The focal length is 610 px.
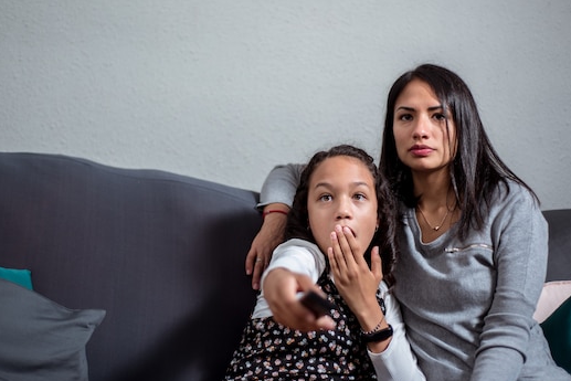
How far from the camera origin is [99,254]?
52.6 inches

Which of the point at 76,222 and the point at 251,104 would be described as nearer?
the point at 76,222

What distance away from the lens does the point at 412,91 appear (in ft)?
4.37

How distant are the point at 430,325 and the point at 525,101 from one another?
3.35 feet

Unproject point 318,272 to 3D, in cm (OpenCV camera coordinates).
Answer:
(7, 16, 122)

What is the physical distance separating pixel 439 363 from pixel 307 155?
0.82 metres

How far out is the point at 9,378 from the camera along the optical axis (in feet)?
3.44

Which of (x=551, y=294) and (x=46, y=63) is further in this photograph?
(x=46, y=63)

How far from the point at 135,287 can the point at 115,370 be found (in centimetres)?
18

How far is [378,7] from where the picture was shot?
1.88 meters

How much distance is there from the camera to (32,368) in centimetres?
108

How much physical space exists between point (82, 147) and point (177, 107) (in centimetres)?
29

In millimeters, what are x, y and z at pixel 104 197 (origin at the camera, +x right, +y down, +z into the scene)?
(-415, 15, 1387)

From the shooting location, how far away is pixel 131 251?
1.35 m

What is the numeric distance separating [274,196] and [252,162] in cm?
43

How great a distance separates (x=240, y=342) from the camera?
4.30 feet

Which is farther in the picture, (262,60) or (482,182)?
(262,60)

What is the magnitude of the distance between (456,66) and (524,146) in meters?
0.34

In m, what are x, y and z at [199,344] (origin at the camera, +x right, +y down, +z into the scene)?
(-0.19, 0.33, 1.32)

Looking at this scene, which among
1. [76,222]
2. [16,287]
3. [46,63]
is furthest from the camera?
[46,63]

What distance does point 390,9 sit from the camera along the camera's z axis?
74.2 inches

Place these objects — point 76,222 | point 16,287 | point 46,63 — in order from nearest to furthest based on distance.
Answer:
point 16,287, point 76,222, point 46,63

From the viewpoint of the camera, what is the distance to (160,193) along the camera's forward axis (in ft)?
4.67
